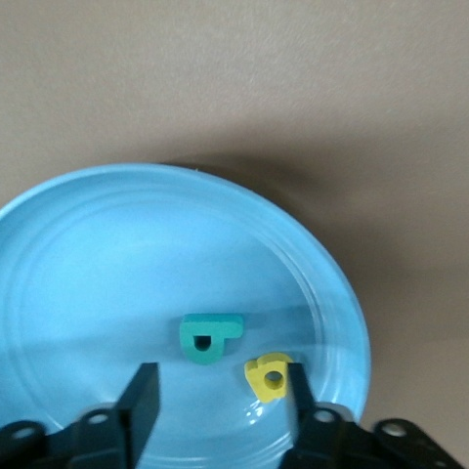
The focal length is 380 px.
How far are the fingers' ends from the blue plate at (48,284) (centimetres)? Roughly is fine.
approx 10 cm
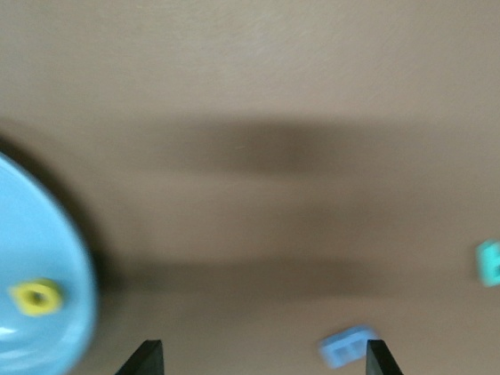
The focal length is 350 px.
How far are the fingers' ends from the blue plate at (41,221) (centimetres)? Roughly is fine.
approx 16 cm
